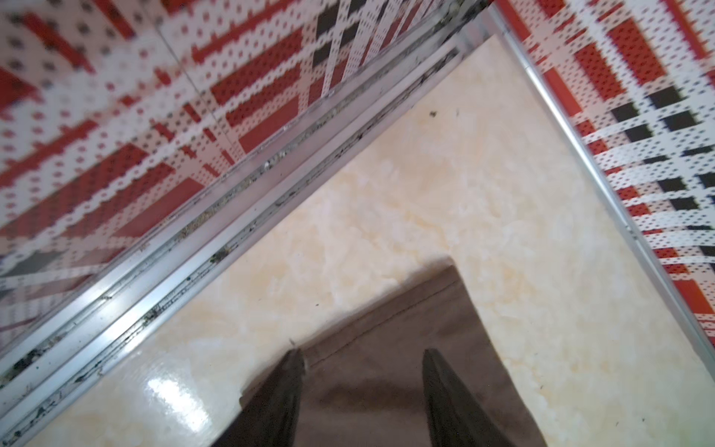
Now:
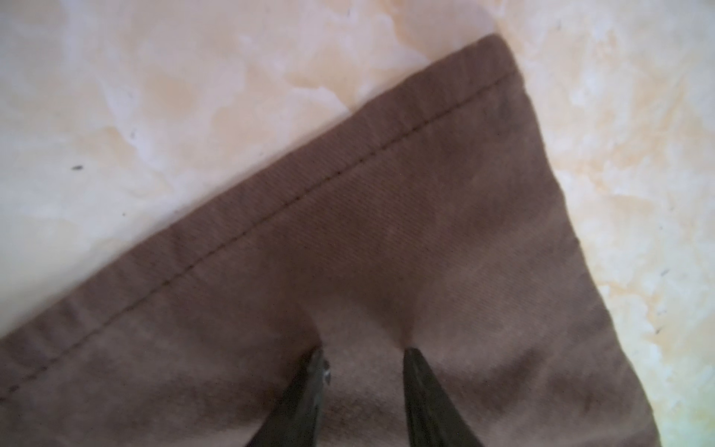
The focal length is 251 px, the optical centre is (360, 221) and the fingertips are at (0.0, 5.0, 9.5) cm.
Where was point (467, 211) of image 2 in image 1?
[444, 325]
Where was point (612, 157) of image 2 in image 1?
[498, 300]
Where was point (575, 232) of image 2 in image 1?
[488, 334]
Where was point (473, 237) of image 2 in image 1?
[446, 337]
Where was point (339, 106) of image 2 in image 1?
[397, 284]
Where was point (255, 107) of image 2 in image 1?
[371, 285]
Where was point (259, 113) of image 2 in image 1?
[372, 287]
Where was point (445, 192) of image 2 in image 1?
[436, 318]
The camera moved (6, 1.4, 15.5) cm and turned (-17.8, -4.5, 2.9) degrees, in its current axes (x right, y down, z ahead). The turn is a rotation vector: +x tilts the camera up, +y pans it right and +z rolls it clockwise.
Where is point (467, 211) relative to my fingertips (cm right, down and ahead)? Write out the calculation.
In image 1: (444, 325)
Lens distortion: small, but non-square pixels can throw off triangulation
Estimated depth ≈ 9.5 cm
Right of the camera = (x - centre x) × depth / focal length = (467 - 360) × 9.5 / 251 = 4.0 cm
Down from the camera = (y - centre y) × depth / focal length = (211 - 221) × 9.5 / 251 = -0.4 cm
Offset = (right, down, depth) - fingertips = (4.0, -0.4, 9.5) - (0.0, 5.0, 9.5) = (4.0, -5.4, 0.0) cm
Between the fingers? no
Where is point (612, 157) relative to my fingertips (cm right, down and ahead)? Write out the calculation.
In image 1: (498, 300)
Lens distortion: small
Without the rotation = (498, 300) rotated by (17.8, 4.5, -2.9) degrees = (520, 214)
Shift in x = 520 - 612 = -92 px
Pixels from centre = 520 - 360 = 160 px
Depth = (focal length × move right - pixels from centre × move ahead) / shift = (251 × 6 - 160 × 15.5) / (-92) = (1506 - 2480) / (-92) = -974 / (-92) = 10.6 cm
Right of the camera ≈ 10.7 cm
Down from the camera ≈ -2.5 cm
Offset = (right, down, depth) - fingertips = (10.7, -2.5, 10.6) - (0.0, 5.0, 9.5) = (10.7, -7.5, 1.1) cm
Between the fingers? no
